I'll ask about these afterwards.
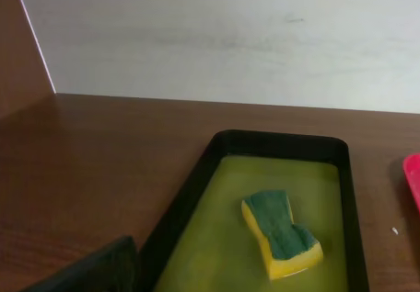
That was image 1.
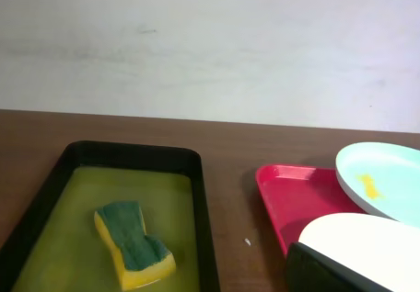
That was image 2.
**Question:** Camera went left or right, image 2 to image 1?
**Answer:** left

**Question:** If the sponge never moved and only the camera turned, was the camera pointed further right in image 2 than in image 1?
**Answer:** yes

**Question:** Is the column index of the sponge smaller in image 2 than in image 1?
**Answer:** yes

